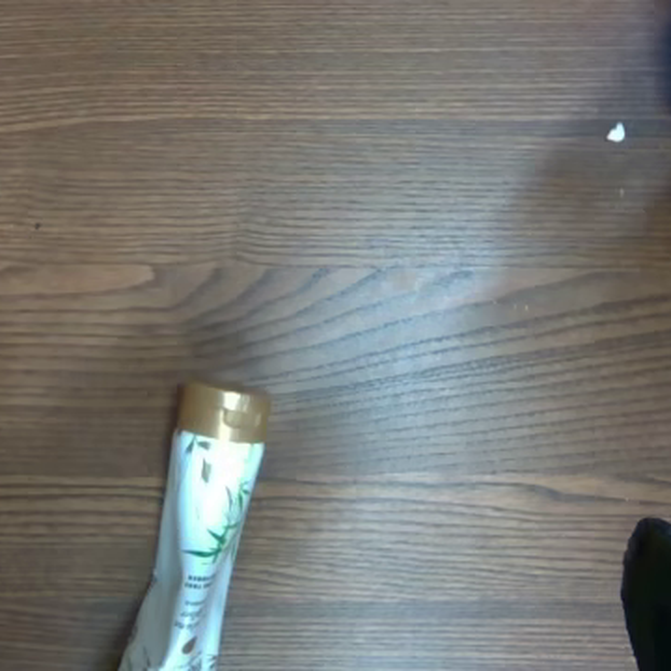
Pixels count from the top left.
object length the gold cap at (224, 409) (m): 0.05
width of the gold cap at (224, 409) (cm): 3
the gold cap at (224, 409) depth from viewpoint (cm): 30
